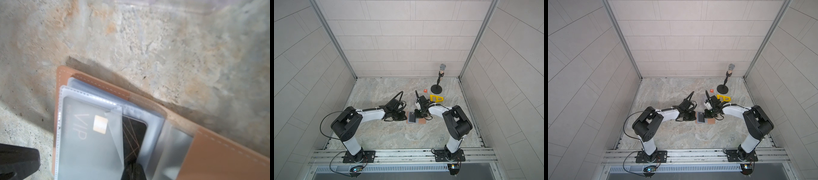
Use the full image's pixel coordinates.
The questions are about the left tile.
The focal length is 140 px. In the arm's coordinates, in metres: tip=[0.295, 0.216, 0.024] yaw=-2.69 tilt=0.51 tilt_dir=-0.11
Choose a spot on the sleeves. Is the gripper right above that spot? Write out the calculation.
Sleeves: pixel (85, 158)
Going straight down, the gripper lands at: (137, 163)
Error right in the picture: about -0.044 m
Error up in the picture: about -0.005 m (as if seen from straight overhead; perspective puts the point's pixel above the landing spot)
Picture right, in the arm's axes = (cos(yaw), sin(yaw)) = (cos(-2.69), sin(-2.69)) = (-0.900, -0.436)
Picture up, in the arm's axes = (-sin(yaw), cos(yaw)) = (0.436, -0.900)
Move = error right * picture right + error up * picture up = -0.044 * (-0.900, -0.436) + (-0.005) * (0.436, -0.900) = (0.037, 0.024) m
Goal = tip + move = (0.295, 0.216) + (0.037, 0.024) = (0.332, 0.240) m
Distance to move = sqrt(0.037^2 + 0.024^2) = 0.044 m
Lined up (within 0.02 m)? 0.044 >= 0.02, so no
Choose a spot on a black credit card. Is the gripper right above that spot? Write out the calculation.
Black credit card: pixel (133, 131)
Going straight down, the gripper lands at: (137, 163)
Error right in the picture: about -0.001 m
Error up in the picture: about 0.025 m
Picture right, in the arm's axes = (cos(yaw), sin(yaw)) = (cos(-2.69), sin(-2.69)) = (-0.900, -0.436)
Picture up, in the arm's axes = (-sin(yaw), cos(yaw)) = (0.436, -0.900)
Move = error right * picture right + error up * picture up = -0.001 * (-0.900, -0.436) + 0.025 * (0.436, -0.900) = (0.012, -0.022) m
Goal = tip + move = (0.295, 0.216) + (0.012, -0.022) = (0.307, 0.194) m
Distance to move = sqrt(0.012^2 + (-0.022)^2) = 0.025 m
Lined up (within 0.02 m)? 0.025 >= 0.02, so no
